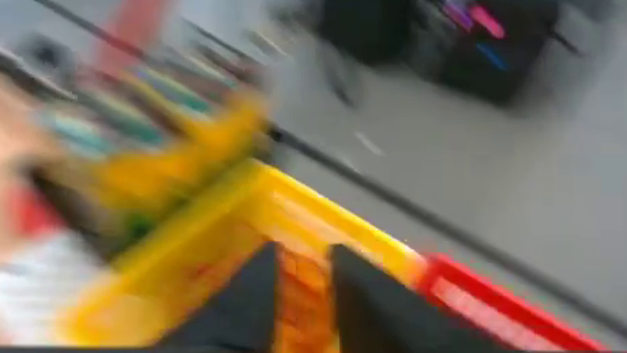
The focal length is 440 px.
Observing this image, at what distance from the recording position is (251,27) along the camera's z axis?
252.8 cm

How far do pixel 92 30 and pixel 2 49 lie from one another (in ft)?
6.574

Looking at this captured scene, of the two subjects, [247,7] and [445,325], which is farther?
[247,7]

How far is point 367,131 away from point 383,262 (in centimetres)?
176.6

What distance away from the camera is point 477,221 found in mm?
1685

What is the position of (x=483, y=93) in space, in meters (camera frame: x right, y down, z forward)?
(0.857, -0.422, 2.341)

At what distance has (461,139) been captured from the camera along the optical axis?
2.044m

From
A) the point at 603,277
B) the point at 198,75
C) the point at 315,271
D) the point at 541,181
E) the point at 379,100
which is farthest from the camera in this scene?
the point at 379,100

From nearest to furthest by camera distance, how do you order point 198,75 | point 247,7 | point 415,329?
point 415,329, point 198,75, point 247,7

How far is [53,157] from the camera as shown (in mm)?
235

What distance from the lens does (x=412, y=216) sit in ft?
5.442

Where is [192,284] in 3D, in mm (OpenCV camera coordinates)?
(-74, 66, 262)

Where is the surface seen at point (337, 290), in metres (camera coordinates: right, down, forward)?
(0.005, 0.025, 0.096)

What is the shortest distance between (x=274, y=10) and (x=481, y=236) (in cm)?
184.9

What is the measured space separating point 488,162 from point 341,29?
105.8 centimetres

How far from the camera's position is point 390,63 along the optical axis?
2442 millimetres

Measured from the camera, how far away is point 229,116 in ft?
0.882

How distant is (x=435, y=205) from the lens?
1.717m

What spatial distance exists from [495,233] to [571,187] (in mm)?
497

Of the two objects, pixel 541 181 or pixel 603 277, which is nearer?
pixel 603 277

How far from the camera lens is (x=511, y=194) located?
5.993 ft

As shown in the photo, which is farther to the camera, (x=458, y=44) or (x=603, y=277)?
(x=458, y=44)

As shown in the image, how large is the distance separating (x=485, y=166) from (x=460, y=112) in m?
0.382
